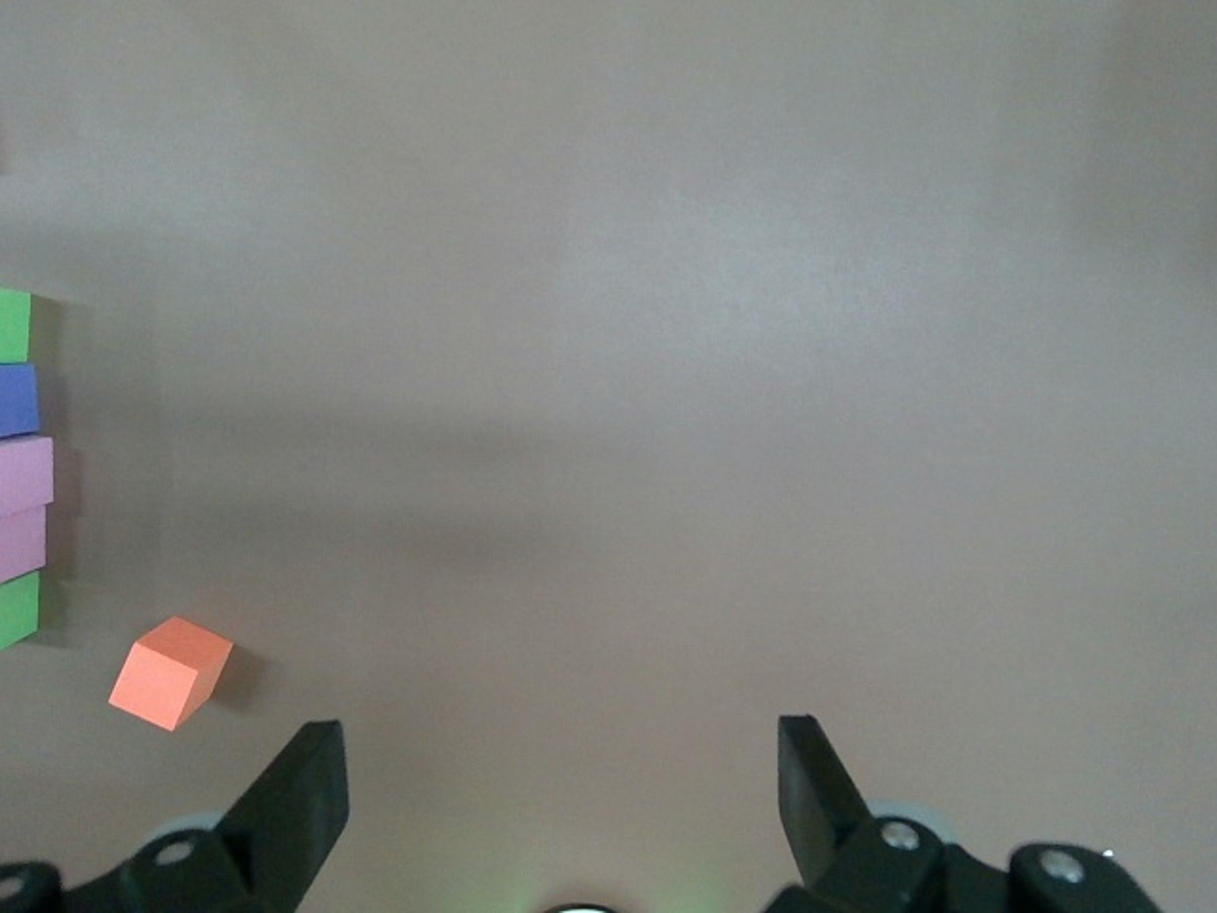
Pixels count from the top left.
grip width for the orange cube - 77 millimeters
the column located at (x=23, y=506) to the orange cube located at (x=173, y=674) straight line - 196 millimeters
